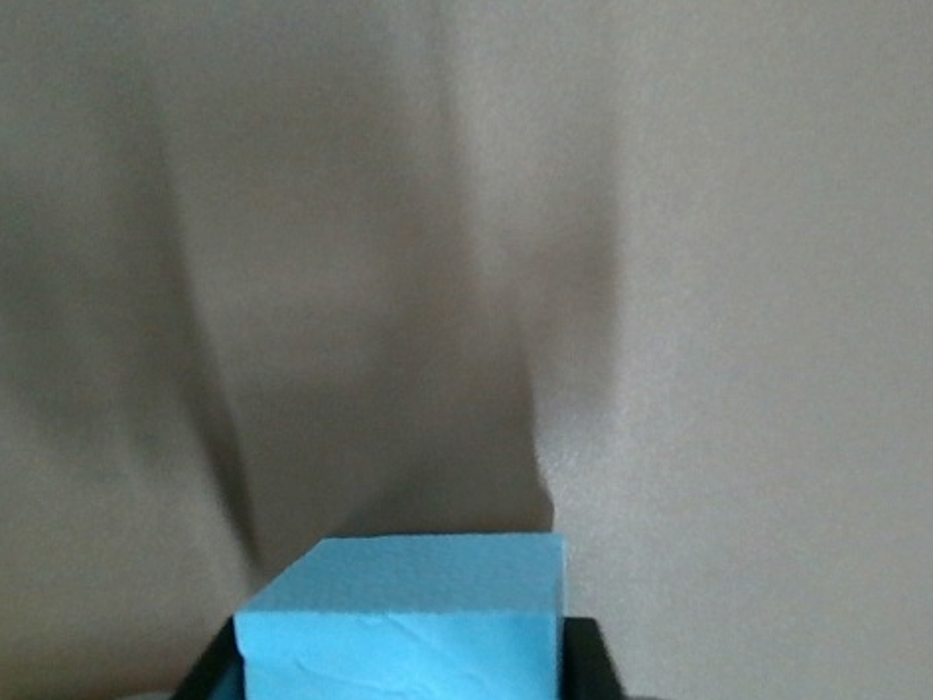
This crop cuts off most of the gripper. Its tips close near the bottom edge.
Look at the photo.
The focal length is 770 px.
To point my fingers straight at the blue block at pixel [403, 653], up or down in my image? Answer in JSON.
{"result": "up"}
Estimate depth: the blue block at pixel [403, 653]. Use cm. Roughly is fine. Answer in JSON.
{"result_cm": 14}
